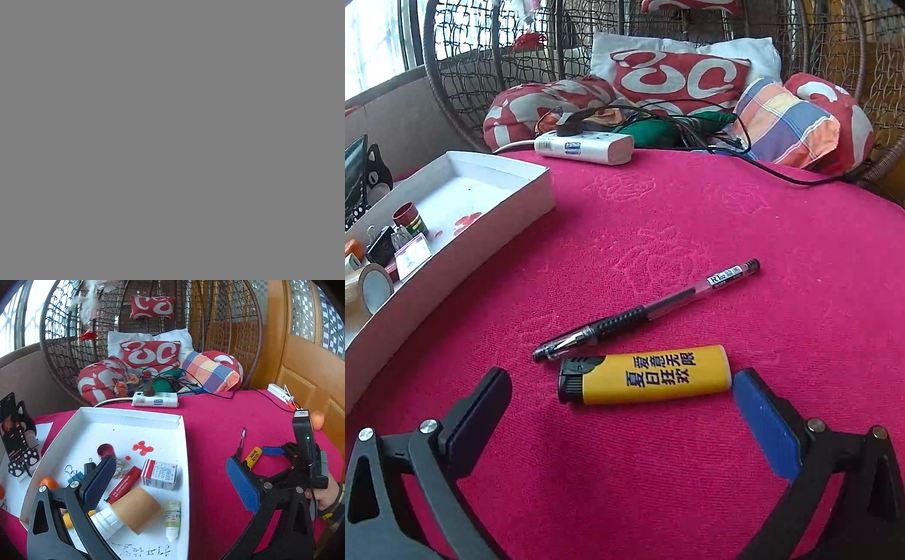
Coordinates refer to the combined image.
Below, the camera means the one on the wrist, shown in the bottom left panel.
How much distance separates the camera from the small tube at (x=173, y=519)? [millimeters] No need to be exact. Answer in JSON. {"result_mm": 136}
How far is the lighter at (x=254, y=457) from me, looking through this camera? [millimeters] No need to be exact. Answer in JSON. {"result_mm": 228}
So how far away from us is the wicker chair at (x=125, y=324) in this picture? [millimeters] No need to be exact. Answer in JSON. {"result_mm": 718}
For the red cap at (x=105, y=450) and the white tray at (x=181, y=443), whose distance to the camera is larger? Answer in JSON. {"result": "white tray"}
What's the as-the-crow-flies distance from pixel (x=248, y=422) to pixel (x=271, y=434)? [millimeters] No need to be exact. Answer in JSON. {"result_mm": 83}
